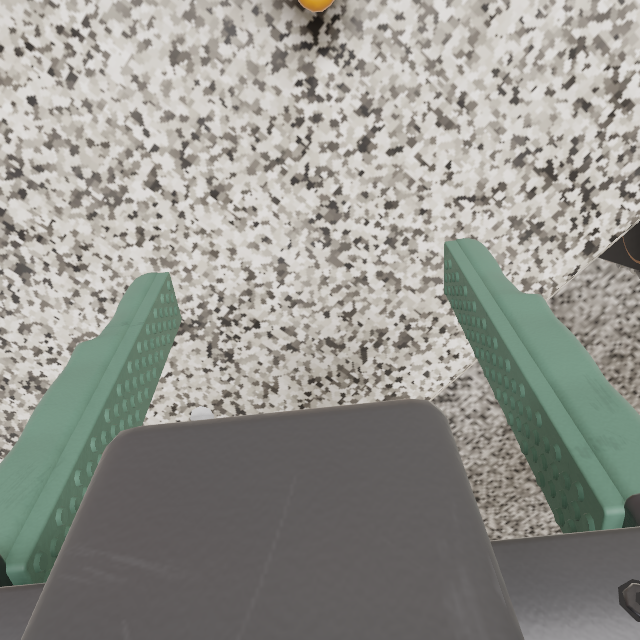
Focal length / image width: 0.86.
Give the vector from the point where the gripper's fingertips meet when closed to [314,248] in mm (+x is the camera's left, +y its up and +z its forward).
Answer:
(0, 31, 167)

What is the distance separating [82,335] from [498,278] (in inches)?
11.79

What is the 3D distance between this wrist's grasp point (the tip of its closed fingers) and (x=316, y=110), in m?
0.162

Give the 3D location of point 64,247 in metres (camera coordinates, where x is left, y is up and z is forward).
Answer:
(0.152, 0.043, 0.331)

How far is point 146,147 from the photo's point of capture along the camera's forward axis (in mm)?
304

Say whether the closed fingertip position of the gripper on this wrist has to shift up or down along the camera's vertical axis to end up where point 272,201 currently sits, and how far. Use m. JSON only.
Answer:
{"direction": "up", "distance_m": 0.056}

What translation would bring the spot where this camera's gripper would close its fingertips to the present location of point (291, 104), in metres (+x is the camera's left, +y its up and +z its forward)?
(0.012, 0.102, 0.126)

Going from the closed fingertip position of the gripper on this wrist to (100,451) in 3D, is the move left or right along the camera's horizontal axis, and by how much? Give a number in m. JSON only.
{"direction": "left", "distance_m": 0.039}

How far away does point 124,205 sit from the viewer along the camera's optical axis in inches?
12.57

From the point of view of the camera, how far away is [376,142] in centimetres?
30.5

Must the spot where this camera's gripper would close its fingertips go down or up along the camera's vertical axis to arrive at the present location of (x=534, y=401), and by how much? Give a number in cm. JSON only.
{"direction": "down", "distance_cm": 2.6}

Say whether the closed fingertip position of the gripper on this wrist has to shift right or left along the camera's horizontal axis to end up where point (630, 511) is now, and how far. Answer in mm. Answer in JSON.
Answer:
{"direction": "right", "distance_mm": 45}

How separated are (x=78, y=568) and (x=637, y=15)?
341 millimetres

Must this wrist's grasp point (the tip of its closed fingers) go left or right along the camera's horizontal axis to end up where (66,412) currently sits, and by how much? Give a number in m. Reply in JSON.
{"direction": "left", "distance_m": 0.046}

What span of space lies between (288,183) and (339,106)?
0.050 m

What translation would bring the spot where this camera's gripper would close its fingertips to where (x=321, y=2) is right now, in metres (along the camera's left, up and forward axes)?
(-0.004, 0.118, 0.060)

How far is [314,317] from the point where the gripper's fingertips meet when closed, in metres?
0.191

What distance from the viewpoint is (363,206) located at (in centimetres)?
32.3

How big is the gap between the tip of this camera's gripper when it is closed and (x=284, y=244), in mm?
170

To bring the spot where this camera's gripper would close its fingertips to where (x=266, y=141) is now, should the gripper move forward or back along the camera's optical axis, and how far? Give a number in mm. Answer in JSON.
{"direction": "forward", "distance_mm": 135}
